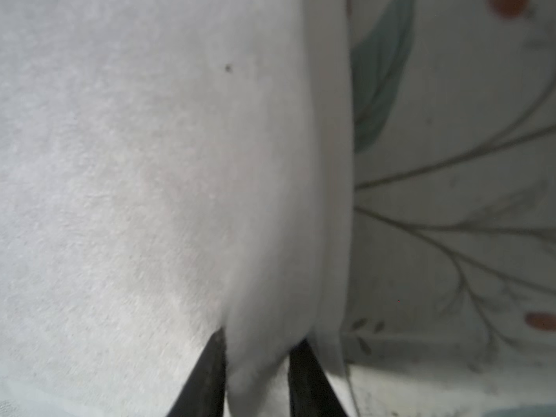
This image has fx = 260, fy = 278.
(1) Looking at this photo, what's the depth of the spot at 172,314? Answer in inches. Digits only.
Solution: 3.9
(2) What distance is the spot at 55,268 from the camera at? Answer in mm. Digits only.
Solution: 99
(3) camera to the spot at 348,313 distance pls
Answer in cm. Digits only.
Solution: 8.7
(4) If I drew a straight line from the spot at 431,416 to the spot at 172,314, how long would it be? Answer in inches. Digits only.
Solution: 3.8
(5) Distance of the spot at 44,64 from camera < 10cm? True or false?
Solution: True.
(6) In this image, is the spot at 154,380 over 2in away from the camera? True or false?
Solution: True.
